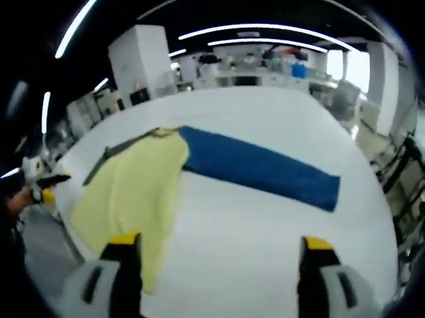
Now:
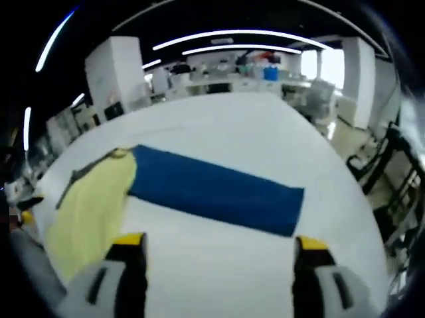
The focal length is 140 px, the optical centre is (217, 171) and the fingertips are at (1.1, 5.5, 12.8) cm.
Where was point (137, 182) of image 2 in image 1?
[192, 159]
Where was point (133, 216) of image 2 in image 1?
[189, 190]
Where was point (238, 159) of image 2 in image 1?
[279, 145]
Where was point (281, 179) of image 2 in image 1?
[321, 167]
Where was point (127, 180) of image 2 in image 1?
[181, 156]
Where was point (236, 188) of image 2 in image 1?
[285, 169]
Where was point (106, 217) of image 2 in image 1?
[159, 190]
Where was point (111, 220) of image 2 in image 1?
[166, 193]
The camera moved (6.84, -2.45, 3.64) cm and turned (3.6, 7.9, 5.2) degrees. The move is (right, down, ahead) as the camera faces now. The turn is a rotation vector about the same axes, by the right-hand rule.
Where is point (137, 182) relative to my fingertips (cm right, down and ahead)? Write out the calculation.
Match in image 1: (192, 159)
Lens distortion: too large to triangulate
Depth ≈ 25.7 cm
Right of the camera ≈ -16.9 cm
Down from the camera ≈ 2.3 cm
Offset = (right, down, depth) − fingertips = (-16.9, 2.3, 25.7) − (1.1, 5.5, 12.8) = (-18.0, -3.2, 12.9) cm
If I closed now, would that point be between the fingertips? no
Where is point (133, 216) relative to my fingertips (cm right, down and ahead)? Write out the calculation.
Match in image 1: (189, 190)
Lens distortion: too large to triangulate
Depth ≈ 19.8 cm
Right of the camera ≈ -14.3 cm
Down from the camera ≈ 7.7 cm
Offset = (right, down, depth) − fingertips = (-14.3, 7.7, 19.8) − (1.1, 5.5, 12.8) = (-15.4, 2.2, 7.0) cm
If I closed now, would that point be between the fingertips? no
